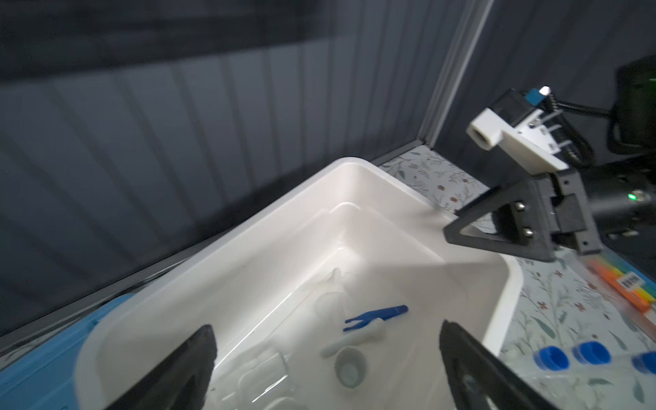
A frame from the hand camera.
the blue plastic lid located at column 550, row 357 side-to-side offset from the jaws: right by 18.0 cm
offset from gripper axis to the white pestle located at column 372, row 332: right by 6.7 cm / down by 22.0 cm
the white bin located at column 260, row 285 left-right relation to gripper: left
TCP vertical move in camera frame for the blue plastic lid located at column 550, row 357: down
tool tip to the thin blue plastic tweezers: 29.7 cm
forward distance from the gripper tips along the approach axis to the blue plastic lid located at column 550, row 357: 5.0 cm
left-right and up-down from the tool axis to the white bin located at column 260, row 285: left by 9.0 cm / down by 14.6 cm
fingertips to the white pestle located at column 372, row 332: 28.1 cm
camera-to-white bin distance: 31.6 cm
